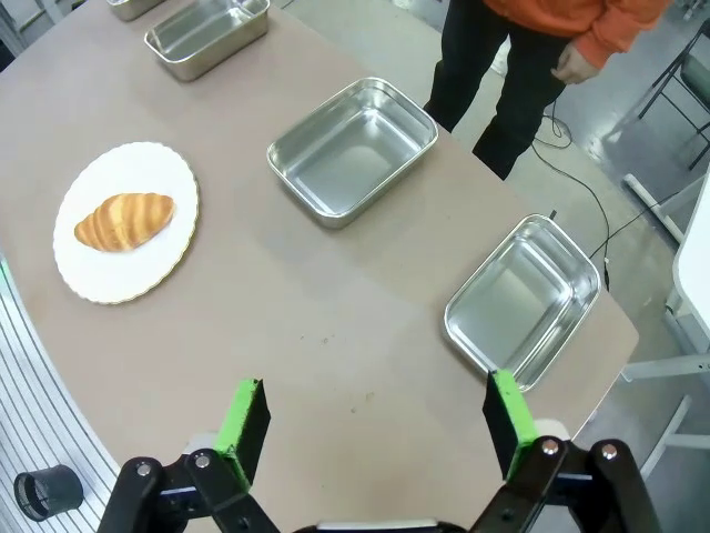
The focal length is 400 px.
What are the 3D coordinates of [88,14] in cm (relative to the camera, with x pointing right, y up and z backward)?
(-56.3, 54.8, -57.5)

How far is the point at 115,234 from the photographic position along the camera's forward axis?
414mm

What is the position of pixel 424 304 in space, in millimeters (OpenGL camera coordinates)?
(78, -34, -448)

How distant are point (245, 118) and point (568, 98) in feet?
5.947

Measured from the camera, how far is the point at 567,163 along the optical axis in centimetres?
155.7

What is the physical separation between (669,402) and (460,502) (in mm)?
1554

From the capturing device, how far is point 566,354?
0.439m

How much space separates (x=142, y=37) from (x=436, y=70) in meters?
0.886

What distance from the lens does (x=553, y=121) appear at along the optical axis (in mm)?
1617

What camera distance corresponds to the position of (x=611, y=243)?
147.1 cm

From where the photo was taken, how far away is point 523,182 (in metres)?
1.522

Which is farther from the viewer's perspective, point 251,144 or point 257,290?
point 251,144

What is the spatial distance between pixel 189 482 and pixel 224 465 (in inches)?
0.46

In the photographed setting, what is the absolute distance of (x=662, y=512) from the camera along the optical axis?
3.778ft

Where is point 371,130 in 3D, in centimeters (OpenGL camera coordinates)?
(2.1, 19.0, -50.3)

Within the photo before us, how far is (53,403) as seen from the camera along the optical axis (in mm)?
521

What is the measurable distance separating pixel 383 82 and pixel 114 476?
0.699 metres

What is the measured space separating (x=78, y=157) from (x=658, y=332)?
199.0 centimetres

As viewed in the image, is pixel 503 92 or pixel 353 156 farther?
pixel 503 92

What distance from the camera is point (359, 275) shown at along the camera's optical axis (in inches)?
17.85

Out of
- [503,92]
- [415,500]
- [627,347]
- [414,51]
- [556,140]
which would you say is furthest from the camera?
[414,51]

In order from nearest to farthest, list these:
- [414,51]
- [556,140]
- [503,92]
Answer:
[503,92] → [556,140] → [414,51]
